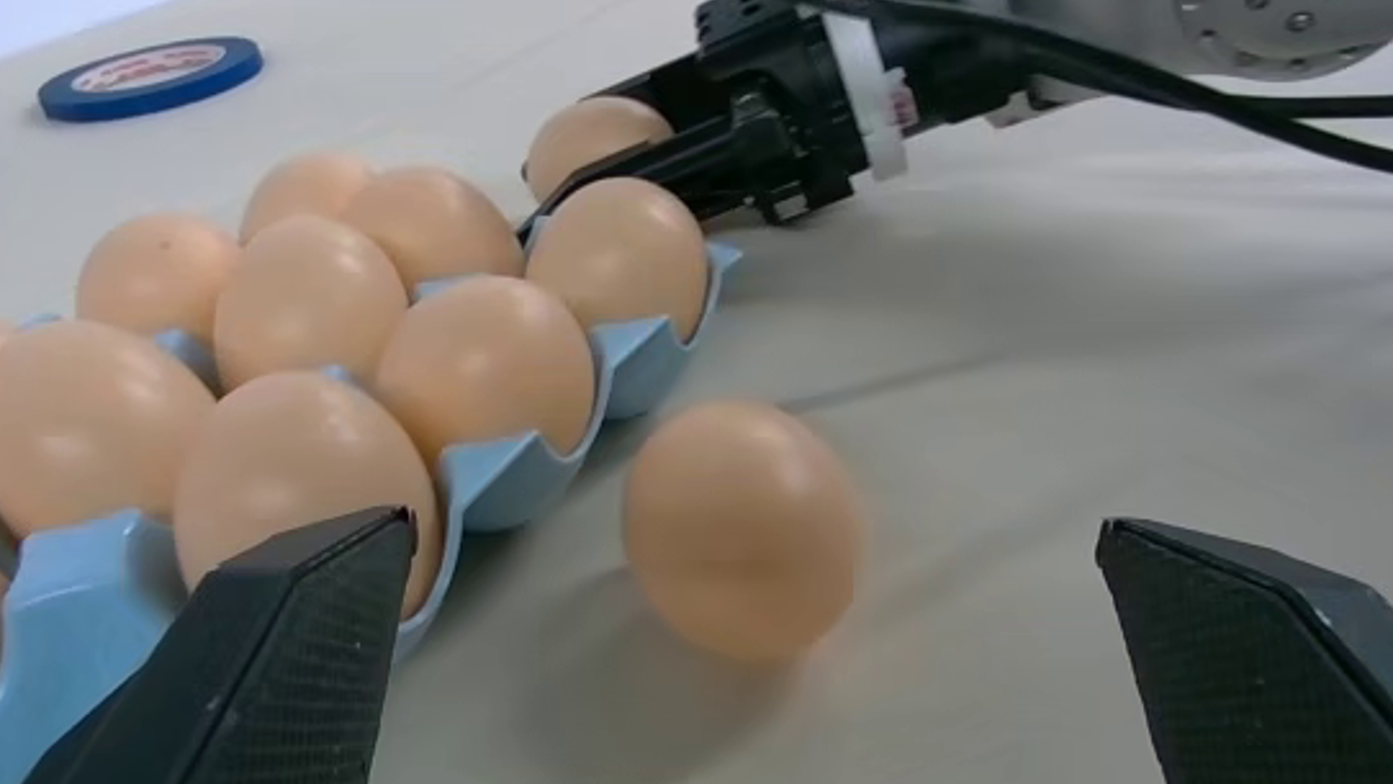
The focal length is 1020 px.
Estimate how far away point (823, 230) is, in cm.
32.3
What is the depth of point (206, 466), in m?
0.164
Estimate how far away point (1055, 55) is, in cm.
25.3
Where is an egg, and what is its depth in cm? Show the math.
Position in the image: (744, 517)
Edges: (651, 439), (834, 623)
Size in pixels = sqrt((834 - 651)^2 + (623 - 439)^2) = 260 px
True size: about 4.5 cm
Depth = focal length * true size / size in pixels = 1020 * 4.5 / 260 = 17.7 cm
